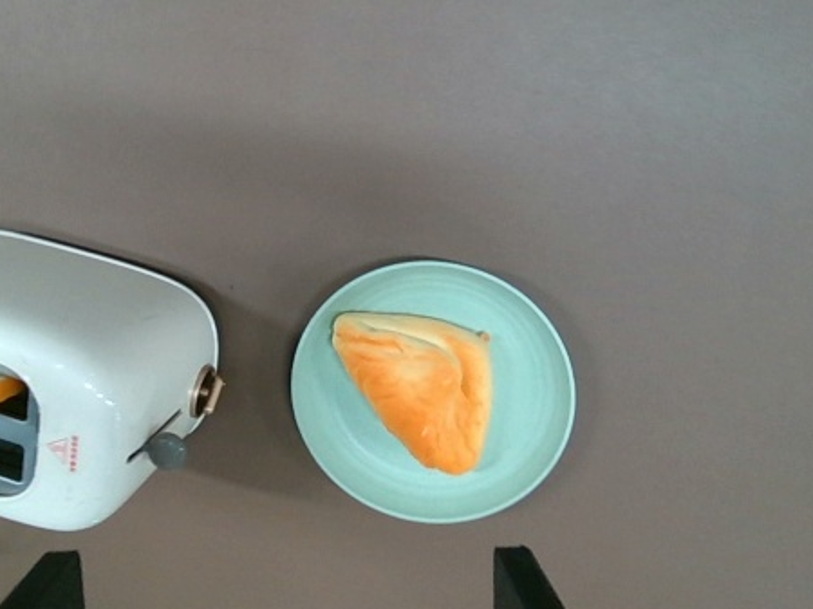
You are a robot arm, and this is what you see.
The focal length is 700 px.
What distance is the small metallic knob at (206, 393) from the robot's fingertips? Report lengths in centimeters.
35.8 cm.
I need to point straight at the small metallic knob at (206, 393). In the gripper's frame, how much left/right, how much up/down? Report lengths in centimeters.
8.7 cm left; 5.5 cm down.
